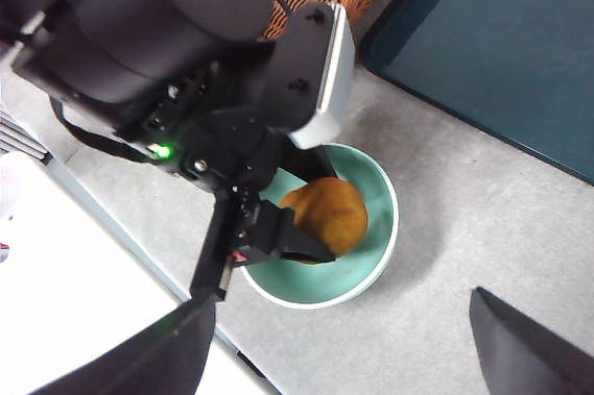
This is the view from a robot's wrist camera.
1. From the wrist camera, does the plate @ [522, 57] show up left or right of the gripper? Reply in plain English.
Compared with the jaws, the plate @ [522, 57] is off to the right.
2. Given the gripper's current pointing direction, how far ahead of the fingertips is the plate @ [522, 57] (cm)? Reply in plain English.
The gripper's remaining advance to be level with the plate @ [522, 57] is 29.1 cm.
